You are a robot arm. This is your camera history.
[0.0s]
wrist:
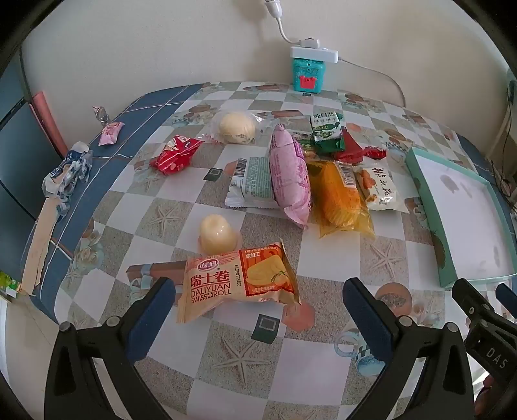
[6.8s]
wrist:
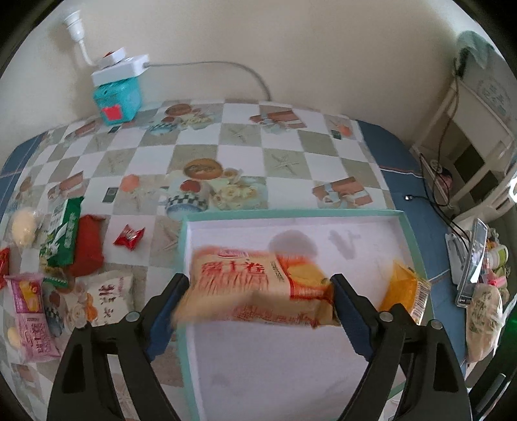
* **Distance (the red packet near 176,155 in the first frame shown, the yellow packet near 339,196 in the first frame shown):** 20.8 centimetres
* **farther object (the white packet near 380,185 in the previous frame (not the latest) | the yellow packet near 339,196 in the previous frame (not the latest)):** the white packet
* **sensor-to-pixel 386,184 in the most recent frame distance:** 30.0 centimetres
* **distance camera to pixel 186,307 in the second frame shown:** 7.9 centimetres
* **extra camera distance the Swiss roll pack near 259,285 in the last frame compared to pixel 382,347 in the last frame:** 3.8 centimetres
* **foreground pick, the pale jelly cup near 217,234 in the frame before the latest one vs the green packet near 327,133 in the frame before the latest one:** the pale jelly cup
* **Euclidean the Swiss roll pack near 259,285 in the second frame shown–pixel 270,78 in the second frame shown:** 39.3 centimetres
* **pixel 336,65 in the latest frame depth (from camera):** 28.5 centimetres
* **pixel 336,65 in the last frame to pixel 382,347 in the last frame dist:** 44.9 centimetres
